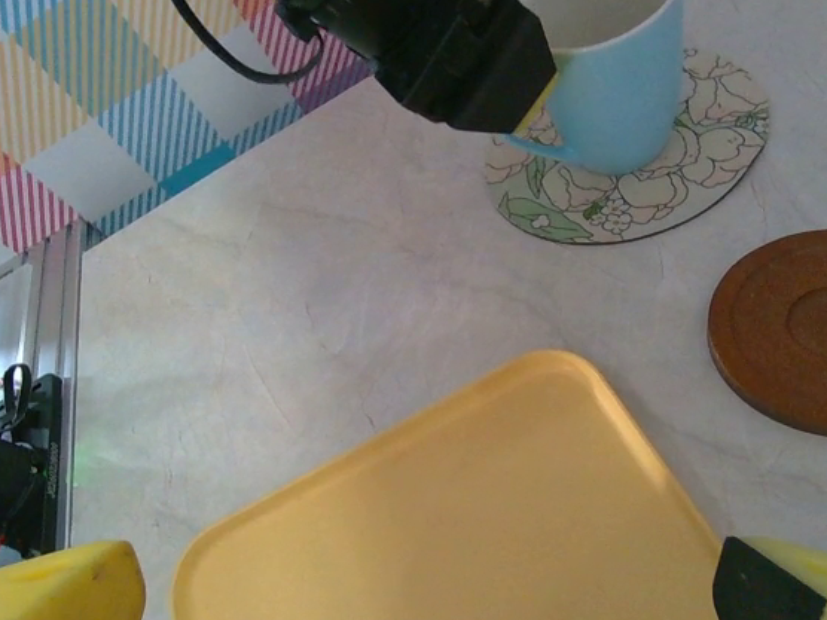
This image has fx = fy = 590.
Increasing the gripper's distance from the yellow tray at (504, 544) requires a lateral move to the left.
Relative to the yellow tray at (504, 544), the patterned coaster at (561, 202) is, in the camera's directions, 51 millimeters to the right, 192 millimeters up and 97 millimeters forward.
Gripper direction (vertical, image) to get away from the light blue ceramic cup: down.
To bring the light blue ceramic cup to the horizontal middle of the image, push it to the left.
